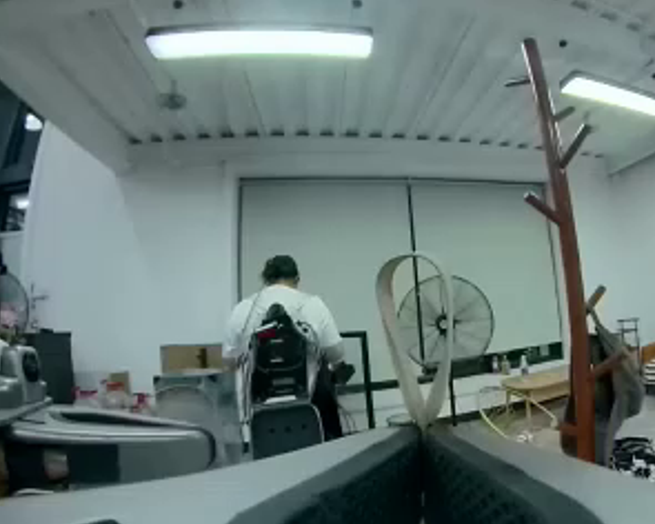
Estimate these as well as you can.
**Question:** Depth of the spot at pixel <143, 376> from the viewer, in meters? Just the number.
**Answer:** 3.83

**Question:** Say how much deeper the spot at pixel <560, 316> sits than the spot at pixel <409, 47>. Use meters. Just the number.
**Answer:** 1.56

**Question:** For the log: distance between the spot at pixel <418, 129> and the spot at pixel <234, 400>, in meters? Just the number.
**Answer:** 3.62

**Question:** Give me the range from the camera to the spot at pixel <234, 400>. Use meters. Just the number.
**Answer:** 3.26

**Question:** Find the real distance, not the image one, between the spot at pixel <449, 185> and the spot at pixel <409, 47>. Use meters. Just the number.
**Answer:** 2.20

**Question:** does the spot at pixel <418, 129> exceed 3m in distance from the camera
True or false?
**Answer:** True

